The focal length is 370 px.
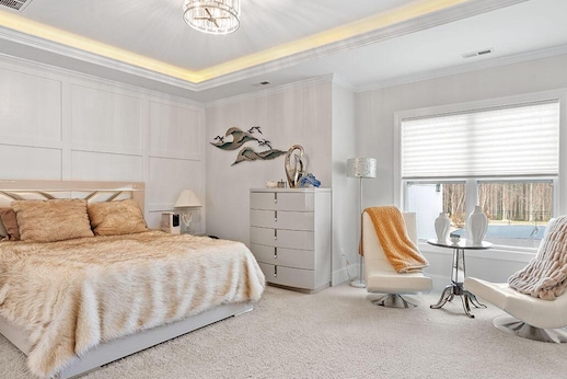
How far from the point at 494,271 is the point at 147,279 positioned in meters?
3.44

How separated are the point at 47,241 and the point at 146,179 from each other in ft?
5.44

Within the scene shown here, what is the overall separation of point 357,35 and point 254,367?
296cm

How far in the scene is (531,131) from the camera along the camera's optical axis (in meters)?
3.62

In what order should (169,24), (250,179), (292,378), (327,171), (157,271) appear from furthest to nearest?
1. (250,179)
2. (327,171)
3. (169,24)
4. (157,271)
5. (292,378)

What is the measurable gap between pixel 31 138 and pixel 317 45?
10.5 feet

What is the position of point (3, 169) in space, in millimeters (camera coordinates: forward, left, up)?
(3956, 2831, 203)

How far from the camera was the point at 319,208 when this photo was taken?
13.9 feet

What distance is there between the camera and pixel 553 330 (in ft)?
9.20

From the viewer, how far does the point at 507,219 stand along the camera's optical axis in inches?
150

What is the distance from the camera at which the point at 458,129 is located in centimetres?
409

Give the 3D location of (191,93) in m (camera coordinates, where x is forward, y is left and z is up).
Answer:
(5.32, 1.29, 1.35)

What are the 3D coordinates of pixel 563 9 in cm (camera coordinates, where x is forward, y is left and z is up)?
(270, -214, 137)

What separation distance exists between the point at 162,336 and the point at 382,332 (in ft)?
5.65

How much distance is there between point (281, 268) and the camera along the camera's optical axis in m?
4.39

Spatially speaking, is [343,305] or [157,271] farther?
[343,305]

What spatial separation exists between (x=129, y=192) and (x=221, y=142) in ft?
4.86

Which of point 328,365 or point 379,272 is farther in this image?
point 379,272

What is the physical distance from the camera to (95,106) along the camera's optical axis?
4.63m

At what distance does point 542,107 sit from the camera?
3.55 meters

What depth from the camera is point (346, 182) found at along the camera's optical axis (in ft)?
15.4

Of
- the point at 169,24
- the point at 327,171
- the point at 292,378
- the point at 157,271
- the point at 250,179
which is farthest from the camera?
the point at 250,179

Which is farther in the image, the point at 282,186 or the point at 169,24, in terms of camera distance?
the point at 282,186
